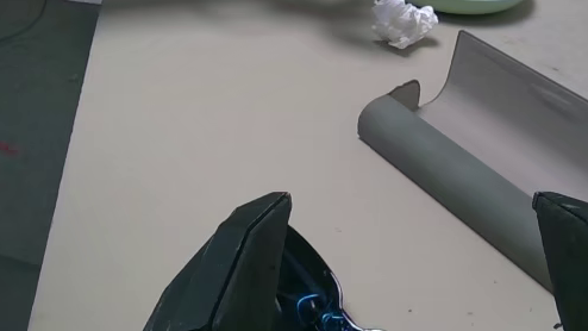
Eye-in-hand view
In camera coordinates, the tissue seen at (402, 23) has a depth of 37.1 centimetres.
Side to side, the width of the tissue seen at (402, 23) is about 4.5 centimetres.
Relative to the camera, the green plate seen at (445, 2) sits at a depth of 41.6 centimetres.
